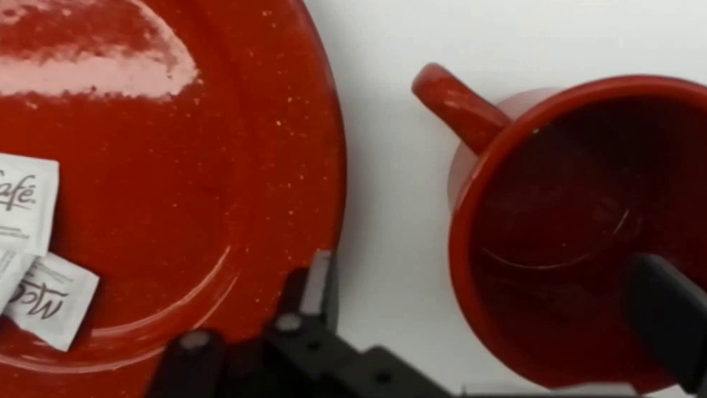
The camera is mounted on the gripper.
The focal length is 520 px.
Locate the plate with one point. Not visible? Then just say N/A. -> (291, 136)
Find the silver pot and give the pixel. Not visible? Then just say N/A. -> N/A
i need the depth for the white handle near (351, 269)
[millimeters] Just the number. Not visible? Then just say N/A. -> N/A
